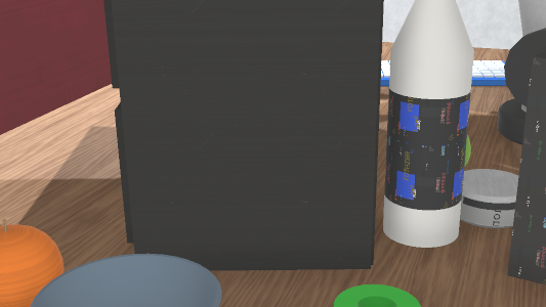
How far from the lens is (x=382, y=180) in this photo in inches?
34.07

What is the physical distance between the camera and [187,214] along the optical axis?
0.650 metres

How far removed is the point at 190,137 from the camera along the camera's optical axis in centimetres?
62.5

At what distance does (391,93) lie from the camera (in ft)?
2.239

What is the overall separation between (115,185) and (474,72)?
0.704 m

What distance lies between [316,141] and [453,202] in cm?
16.4

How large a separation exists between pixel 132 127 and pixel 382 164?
0.392 metres

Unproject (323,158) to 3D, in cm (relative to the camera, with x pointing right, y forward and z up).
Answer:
(4.4, 63.1, -0.4)

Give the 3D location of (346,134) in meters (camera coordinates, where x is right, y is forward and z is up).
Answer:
(0.063, 0.623, 0.016)

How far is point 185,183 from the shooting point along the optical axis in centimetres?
64.0

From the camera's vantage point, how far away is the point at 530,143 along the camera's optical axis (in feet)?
1.988

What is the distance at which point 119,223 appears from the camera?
767mm

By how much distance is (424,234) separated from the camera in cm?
70.2

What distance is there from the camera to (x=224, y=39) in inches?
23.42

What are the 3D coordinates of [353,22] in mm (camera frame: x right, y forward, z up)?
(66, 589, 106)
